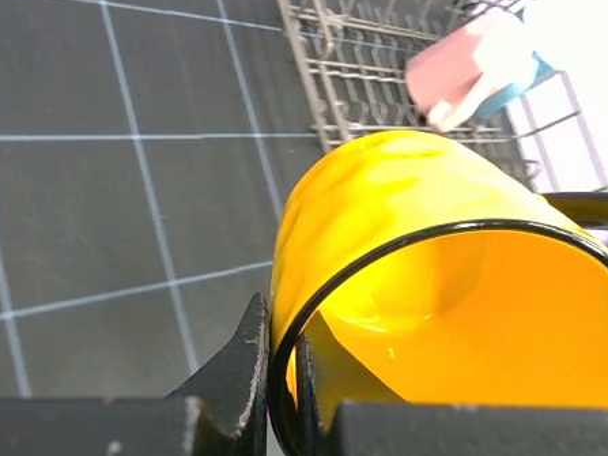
Input: Going by depth from the camera, is the point at column 150, row 110 the nearer one relative to the point at column 312, row 150? Reply YES or NO.
Output: YES.
Input: Does the point at column 522, row 351 lie beyond 12 in of the camera? Reply YES or NO.
Output: NO.
Input: Report the depth value at the point at column 289, row 25. Measure in inches. Just the number.
Output: 19.0
